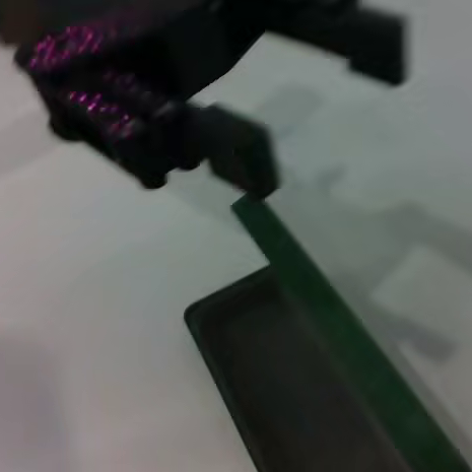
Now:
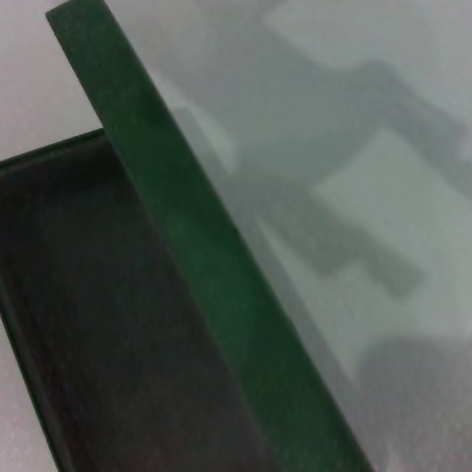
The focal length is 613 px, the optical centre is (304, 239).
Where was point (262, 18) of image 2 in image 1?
[355, 176]
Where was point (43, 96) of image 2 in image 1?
[222, 249]
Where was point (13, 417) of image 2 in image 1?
[222, 447]
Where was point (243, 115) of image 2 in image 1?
[348, 240]
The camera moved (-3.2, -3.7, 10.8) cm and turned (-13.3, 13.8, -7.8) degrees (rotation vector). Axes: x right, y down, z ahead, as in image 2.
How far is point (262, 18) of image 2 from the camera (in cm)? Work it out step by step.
Same point in image 1: (355, 176)
Lens distortion: small
With the camera's turn undone = (355, 176) rotated by (13.3, -13.8, 7.8) degrees = (224, 22)
Parallax in x = 224 − 262 = -38 px
Pixels from centre = 224 − 304 = -80 px
Depth = (focal length × move right − pixels from centre × move ahead) / parallax = (613 × (-3.2) − (-80) × 10.8) / (-38) = (-1961.6 − (-864)) / (-38) = -1097.6 / (-38) = 28.9 cm
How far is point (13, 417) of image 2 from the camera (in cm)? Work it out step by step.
Same point in image 1: (222, 447)
Lens distortion: small
With the camera's turn undone = (222, 447) rotated by (13.3, -13.8, 7.8) degrees = (52, 282)
Parallax in y = 282 − 417 = -135 px
Pixels from centre = 282 − 239 = 43 px
Depth = (focal length × move down − pixels from centre × move ahead) / parallax = (613 × (-3.7) − 43 × 10.8) / (-135) = (-2268.1 − 464.4) / (-135) = -2732.5 / (-135) = 20.2 cm
